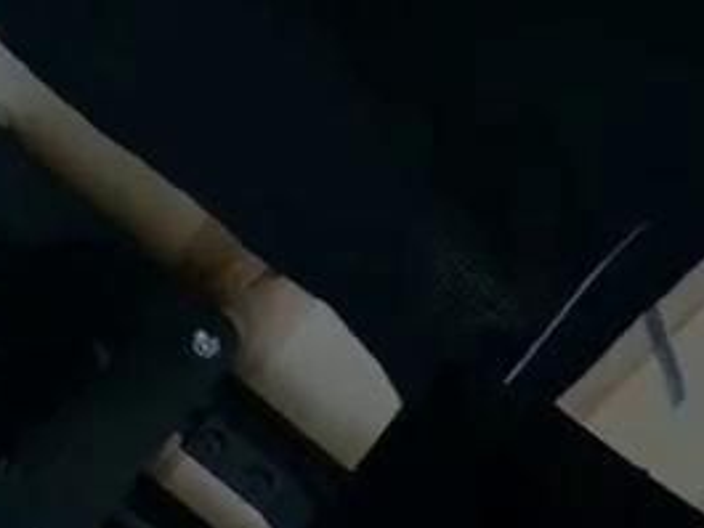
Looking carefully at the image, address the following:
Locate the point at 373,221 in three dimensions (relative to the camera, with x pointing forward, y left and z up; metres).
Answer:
(0.261, -0.007, 0.013)

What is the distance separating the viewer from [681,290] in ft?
0.876

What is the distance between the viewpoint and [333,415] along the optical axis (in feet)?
0.989

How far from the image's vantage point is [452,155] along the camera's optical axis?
251 millimetres

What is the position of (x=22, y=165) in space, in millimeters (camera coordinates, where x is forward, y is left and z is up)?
(285, 106, 32)

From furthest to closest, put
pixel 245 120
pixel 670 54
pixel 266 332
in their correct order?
pixel 266 332
pixel 245 120
pixel 670 54

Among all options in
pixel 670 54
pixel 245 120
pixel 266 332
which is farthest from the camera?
pixel 266 332

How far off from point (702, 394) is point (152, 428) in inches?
7.18

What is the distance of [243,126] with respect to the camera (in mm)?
263

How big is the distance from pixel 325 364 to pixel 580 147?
0.114m

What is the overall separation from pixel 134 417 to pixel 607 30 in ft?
0.637

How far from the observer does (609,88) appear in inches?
9.43

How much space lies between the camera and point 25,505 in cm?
30.8

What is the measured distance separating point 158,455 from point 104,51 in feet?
0.441

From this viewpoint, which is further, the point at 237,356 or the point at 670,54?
the point at 237,356

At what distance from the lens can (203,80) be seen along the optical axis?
0.261 metres

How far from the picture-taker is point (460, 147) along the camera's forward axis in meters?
0.250

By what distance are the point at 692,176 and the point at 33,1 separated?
8.11 inches

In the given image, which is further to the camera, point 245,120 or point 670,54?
point 245,120

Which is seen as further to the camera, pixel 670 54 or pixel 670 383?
pixel 670 383

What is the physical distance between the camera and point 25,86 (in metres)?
0.295

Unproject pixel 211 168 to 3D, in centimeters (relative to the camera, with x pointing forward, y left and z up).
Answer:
(27.2, 4.4, 3.0)

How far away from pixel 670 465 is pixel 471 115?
13.6 centimetres
